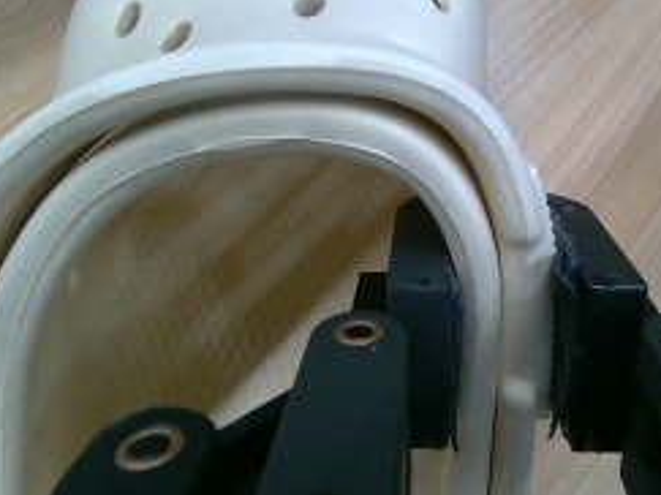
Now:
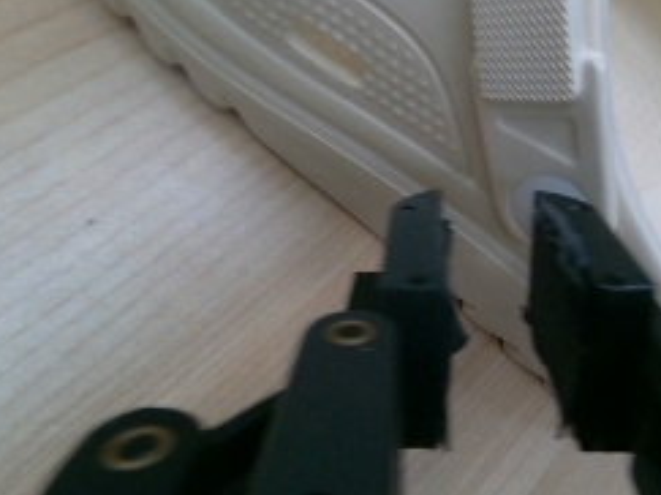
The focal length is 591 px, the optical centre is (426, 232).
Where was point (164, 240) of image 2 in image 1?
out of view
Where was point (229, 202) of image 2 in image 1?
hidden
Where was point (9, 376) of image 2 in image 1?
out of view
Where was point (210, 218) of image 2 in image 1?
hidden
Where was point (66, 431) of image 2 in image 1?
out of view
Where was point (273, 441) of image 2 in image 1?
on the gripper
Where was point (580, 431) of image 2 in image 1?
on the gripper
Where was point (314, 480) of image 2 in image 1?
on the gripper
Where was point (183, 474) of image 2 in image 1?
on the gripper
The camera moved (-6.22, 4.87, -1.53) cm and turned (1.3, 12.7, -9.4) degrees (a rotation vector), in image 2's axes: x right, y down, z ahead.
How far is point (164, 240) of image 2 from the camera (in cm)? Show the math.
Match in image 1: out of view, so can't triangulate
Estimated depth: about 13.2 cm
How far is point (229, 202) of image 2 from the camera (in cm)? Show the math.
Match in image 1: hidden, so can't triangulate
Estimated depth: about 14.0 cm
